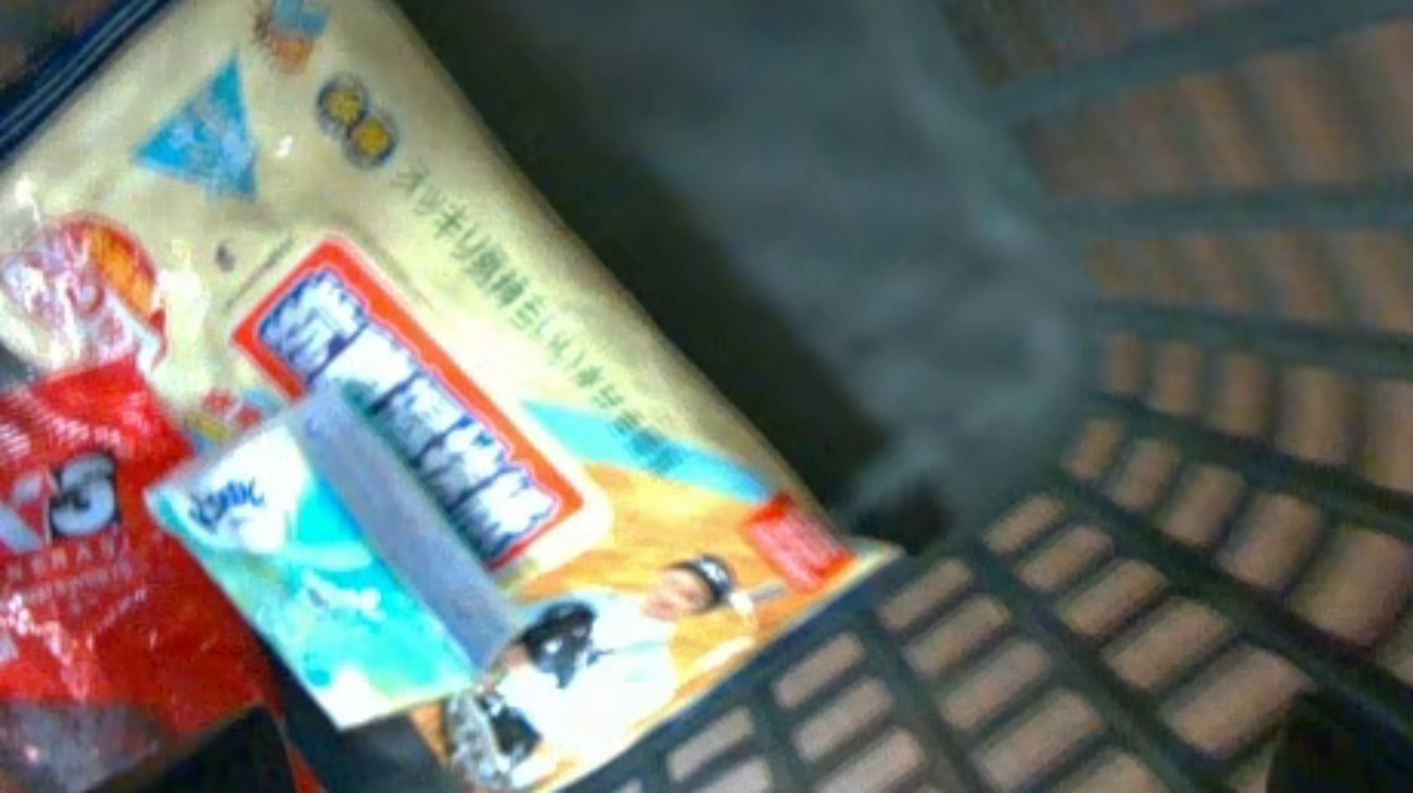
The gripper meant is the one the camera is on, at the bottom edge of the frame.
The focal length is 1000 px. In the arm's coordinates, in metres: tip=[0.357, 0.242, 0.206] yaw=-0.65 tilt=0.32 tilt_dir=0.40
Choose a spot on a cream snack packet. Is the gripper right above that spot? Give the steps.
Cream snack packet: pixel (238, 210)
Where the gripper would land: (682, 424)
Offset right in the picture ≈ -0.103 m
Offset up in the picture ≈ 0.051 m
Picture right, in the arm's axes = (cos(yaw), sin(yaw)) = (cos(-0.65), sin(-0.65)) = (0.796, -0.605)
Picture up, in the arm's axes = (-sin(yaw), cos(yaw)) = (0.605, 0.796)
Move = offset right × picture right + offset up × picture up = -0.103 × (0.796, -0.605) + 0.051 × (0.605, 0.796) = (-0.051, 0.103) m
Goal = tip + move = (0.357, 0.242) + (-0.051, 0.103) = (0.306, 0.345) m
Length of the move = √((-0.051)² + 0.103²) = 0.115 m
Lined up (within 0.02 m)? 0.115 ≥ 0.02, so no
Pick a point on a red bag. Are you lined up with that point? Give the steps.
Red bag: pixel (26, 640)
Where the gripper would land: (682, 424)
Offset right in the picture ≈ -0.161 m
Offset up in the picture ≈ -0.053 m
Picture right, in the arm's axes = (cos(yaw), sin(yaw)) = (cos(-0.65), sin(-0.65)) = (0.796, -0.605)
Picture up, in the arm's axes = (-sin(yaw), cos(yaw)) = (0.605, 0.796)
Move = offset right × picture right + offset up × picture up = -0.161 × (0.796, -0.605) + (-0.053) × (0.605, 0.796) = (-0.160, 0.055) m
Goal = tip + move = (0.357, 0.242) + (-0.160, 0.055) = (0.197, 0.297) m
Length of the move = √((-0.160)² + 0.055²) = 0.169 m
Lined up (within 0.02 m)? 0.169 ≥ 0.02, so no
